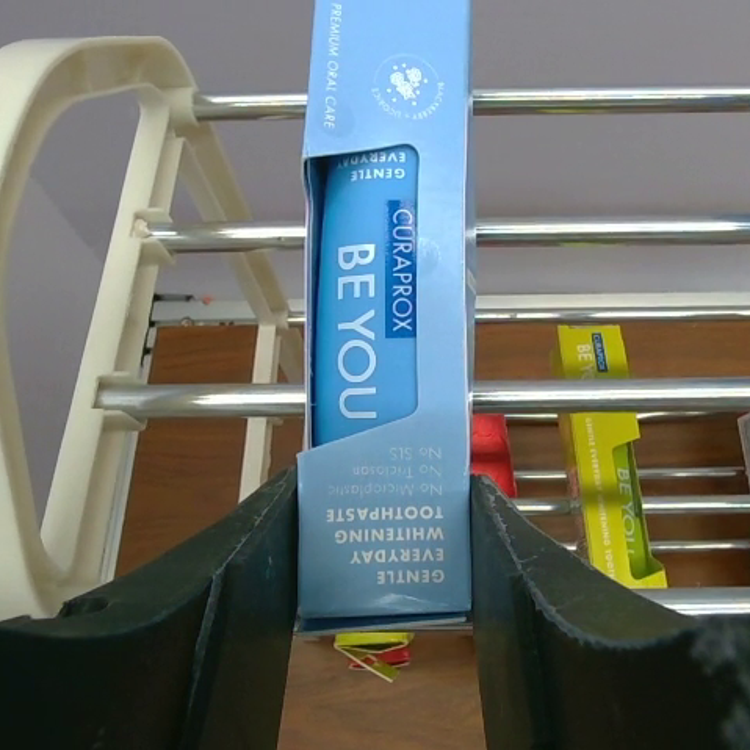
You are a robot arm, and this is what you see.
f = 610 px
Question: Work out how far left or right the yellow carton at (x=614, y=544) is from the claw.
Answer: 3.8 in right

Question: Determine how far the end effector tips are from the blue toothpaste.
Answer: 2.0 in

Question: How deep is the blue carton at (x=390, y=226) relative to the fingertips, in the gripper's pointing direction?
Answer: 1.6 in

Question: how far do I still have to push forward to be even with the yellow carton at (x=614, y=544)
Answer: 1.9 in

